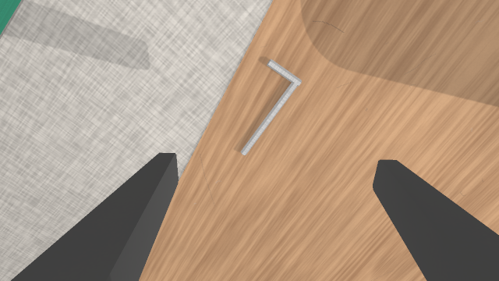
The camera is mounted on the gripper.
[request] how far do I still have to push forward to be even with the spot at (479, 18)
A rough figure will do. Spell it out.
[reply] Seven centimetres.
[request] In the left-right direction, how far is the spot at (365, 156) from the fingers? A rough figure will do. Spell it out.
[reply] Right: six centimetres.
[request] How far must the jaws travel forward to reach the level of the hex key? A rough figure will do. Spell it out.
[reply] Six centimetres.
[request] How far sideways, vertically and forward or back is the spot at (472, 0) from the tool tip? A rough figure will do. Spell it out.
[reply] Right: ten centimetres; up: six centimetres; forward: seven centimetres.
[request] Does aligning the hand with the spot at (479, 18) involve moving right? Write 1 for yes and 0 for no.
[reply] 1
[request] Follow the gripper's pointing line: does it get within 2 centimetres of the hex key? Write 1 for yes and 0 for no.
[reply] 1
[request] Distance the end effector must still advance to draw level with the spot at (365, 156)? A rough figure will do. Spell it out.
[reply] Seven centimetres.
